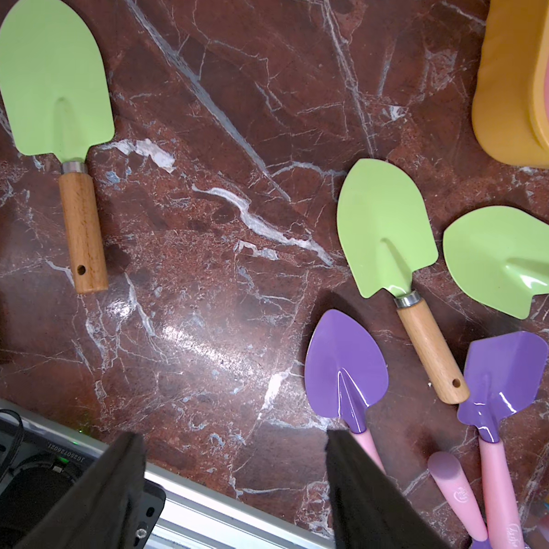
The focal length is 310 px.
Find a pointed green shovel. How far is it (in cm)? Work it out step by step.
Position in the image: (47, 58)
Opposite edges: (24, 154), (113, 132)
Span in pixels = √((113 − 24)² + (154 − 132)²) = 92 px
Actual span ≈ 6.6 cm
Depth = focal length × actual span ÷ span in pixels = 310 × 6.6 ÷ 92 = 22.2 cm
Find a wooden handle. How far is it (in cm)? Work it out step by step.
Position in the image: (75, 184)
Opposite edges: (75, 172), (91, 292)
Span in pixels = √((91 − 75)² + (292 − 172)²) = 121 px
Actual span ≈ 8.0 cm
Depth = focal length × actual span ÷ span in pixels = 310 × 8.0 ÷ 121 = 20.5 cm
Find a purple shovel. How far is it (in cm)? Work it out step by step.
Position in the image: (346, 368)
Opposite edges: (305, 388), (385, 392)
Span in pixels = √((385 − 305)² + (392 − 388)²) = 80 px
Actual span ≈ 7.1 cm
Depth = focal length × actual span ÷ span in pixels = 310 × 7.1 ÷ 80 = 27.5 cm
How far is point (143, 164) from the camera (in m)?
0.23
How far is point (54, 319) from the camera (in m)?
0.26
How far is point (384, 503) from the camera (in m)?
0.06
